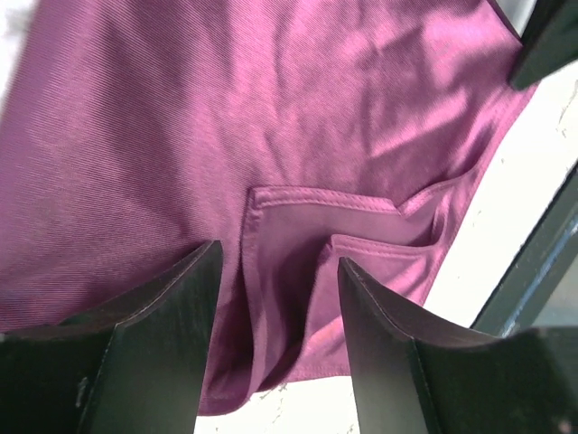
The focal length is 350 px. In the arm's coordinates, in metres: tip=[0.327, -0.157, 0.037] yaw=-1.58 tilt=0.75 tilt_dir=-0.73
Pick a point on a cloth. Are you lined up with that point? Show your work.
Cloth: at (303, 133)
Going straight down, the gripper lands at: (257, 250)
Gap right in the picture ~ 0.025 m
Gap up in the picture ~ 0.052 m
Picture right, in the arm's axes = (cos(yaw), sin(yaw)) = (cos(-1.58), sin(-1.58)) = (-0.009, -1.000)
Picture up, in the arm's axes = (-sin(yaw), cos(yaw)) = (1.000, -0.009)
Move = gap right * picture right + gap up * picture up = 0.025 * (-0.009, -1.000) + 0.052 * (1.000, -0.009) = (0.052, -0.025) m
Target = tip + move = (0.327, -0.157) + (0.052, -0.025) = (0.379, -0.182) m
Length of the move = sqrt(0.052**2 + (-0.025)**2) = 0.058 m
Lined up (within 0.02 m)? 0.058 >= 0.02, so no
